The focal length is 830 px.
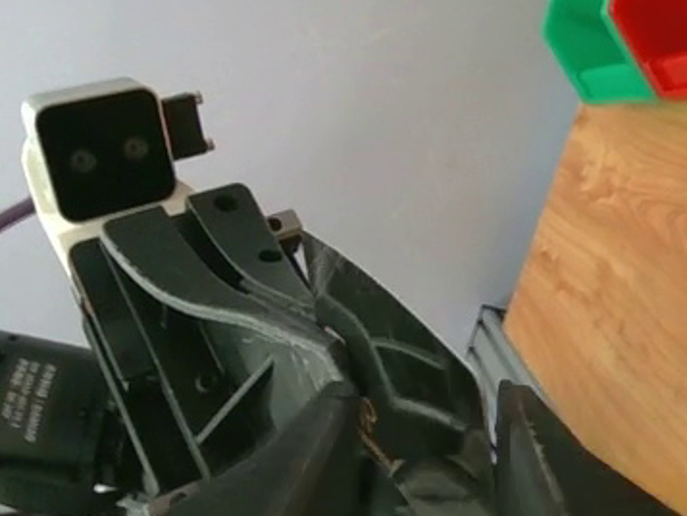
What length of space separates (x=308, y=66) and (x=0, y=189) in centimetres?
28.8

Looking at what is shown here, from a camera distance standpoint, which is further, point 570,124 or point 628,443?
point 570,124

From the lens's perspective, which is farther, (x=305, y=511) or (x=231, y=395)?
(x=231, y=395)

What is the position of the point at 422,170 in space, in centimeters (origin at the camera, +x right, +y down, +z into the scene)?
(7.5, -8.0, 76.5)

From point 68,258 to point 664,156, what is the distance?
403mm

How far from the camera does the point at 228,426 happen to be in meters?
0.237

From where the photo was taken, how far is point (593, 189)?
0.637m

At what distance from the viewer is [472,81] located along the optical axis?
74.3 centimetres

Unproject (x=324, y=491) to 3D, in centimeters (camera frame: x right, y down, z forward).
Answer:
(-0.2, 2.9, 10.3)

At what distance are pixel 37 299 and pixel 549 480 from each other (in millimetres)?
739

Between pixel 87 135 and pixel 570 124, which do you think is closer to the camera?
pixel 87 135

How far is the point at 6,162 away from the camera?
74.3 cm

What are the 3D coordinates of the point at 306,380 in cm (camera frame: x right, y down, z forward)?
(-0.8, 2.9, 19.7)

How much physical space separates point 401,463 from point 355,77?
596 millimetres

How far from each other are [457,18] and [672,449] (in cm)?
43.3

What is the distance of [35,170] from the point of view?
296 millimetres

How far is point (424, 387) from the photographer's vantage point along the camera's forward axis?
181 millimetres

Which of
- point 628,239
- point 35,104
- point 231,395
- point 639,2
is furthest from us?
point 628,239

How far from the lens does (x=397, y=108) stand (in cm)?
74.7

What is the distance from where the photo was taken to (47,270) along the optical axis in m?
0.763

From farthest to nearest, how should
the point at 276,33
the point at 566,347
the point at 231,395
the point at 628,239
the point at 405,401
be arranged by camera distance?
the point at 276,33, the point at 566,347, the point at 628,239, the point at 231,395, the point at 405,401

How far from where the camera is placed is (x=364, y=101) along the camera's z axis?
74.4 cm

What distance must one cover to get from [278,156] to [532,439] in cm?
66.2
